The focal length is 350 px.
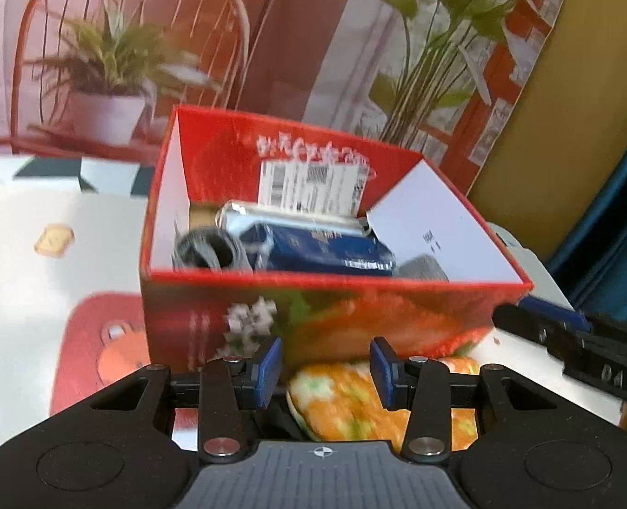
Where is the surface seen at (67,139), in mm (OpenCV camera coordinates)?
(-423, -200, 464)

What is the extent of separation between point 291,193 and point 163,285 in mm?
253

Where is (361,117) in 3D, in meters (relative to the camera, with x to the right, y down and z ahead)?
(0.079, -0.227, 0.542)

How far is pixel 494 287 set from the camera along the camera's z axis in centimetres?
22.6

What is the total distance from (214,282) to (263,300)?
0.03 m

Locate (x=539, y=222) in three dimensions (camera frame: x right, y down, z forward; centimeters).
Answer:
(52.0, -7.7, 67.9)

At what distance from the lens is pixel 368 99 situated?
20.52 inches

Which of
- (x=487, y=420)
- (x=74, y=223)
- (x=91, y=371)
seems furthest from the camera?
(x=74, y=223)

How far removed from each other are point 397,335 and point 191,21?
48.0 cm

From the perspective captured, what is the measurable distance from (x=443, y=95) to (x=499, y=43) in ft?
0.49

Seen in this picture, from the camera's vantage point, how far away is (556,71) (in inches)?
18.97

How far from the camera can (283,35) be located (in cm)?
43.1

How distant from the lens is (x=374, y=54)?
0.47 metres

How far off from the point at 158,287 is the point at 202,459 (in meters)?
0.11

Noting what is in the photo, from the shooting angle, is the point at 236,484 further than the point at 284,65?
No

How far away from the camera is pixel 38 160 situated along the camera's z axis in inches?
14.64

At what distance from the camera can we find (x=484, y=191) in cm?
68.6

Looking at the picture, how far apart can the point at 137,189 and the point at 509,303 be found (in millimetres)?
419

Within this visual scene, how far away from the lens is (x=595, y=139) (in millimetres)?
548

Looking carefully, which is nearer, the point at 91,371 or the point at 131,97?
the point at 91,371

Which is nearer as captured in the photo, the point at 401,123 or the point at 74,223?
the point at 74,223

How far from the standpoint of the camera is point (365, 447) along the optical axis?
59 mm

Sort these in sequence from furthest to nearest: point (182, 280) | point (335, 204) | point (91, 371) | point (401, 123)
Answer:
point (401, 123) > point (335, 204) > point (91, 371) > point (182, 280)
